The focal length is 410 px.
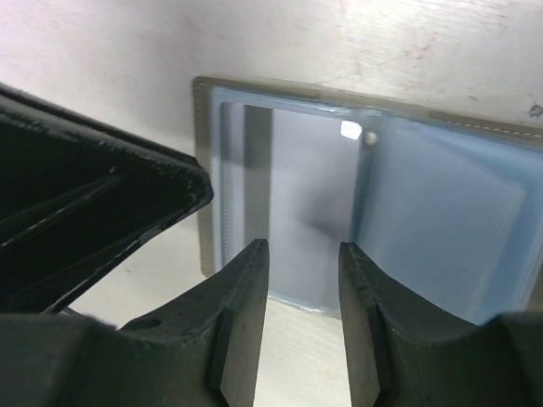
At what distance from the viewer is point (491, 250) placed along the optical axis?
140 mm

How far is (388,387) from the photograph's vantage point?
59mm

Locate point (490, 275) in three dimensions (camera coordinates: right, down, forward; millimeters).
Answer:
(82, 27, 144)

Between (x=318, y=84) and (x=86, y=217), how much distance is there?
9.5 centimetres

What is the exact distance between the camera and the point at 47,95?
9.18 inches

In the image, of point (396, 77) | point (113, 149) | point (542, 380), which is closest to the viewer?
point (542, 380)

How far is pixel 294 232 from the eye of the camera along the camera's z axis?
18.4cm

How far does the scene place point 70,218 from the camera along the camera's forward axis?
118 millimetres

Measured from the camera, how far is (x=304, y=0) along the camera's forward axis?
0.484 feet

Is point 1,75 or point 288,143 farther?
point 1,75

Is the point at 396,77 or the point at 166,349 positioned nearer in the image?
the point at 166,349

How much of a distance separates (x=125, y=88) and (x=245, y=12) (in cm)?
7.7

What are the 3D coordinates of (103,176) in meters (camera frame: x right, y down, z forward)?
(-0.048, -0.008, 0.121)

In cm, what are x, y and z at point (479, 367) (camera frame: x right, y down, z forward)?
(1.9, 1.5, 3.5)

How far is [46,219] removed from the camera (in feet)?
0.375

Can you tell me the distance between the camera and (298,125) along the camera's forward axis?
165 millimetres

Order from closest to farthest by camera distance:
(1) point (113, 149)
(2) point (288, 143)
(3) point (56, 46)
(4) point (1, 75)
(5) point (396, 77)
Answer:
(1) point (113, 149) → (5) point (396, 77) → (2) point (288, 143) → (3) point (56, 46) → (4) point (1, 75)

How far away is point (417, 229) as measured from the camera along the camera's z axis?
0.153m

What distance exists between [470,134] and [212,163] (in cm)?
11.4

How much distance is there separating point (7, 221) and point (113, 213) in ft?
0.088

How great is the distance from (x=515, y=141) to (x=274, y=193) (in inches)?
3.85

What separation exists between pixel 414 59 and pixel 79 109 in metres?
0.176

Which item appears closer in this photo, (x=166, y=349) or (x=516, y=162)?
(x=166, y=349)
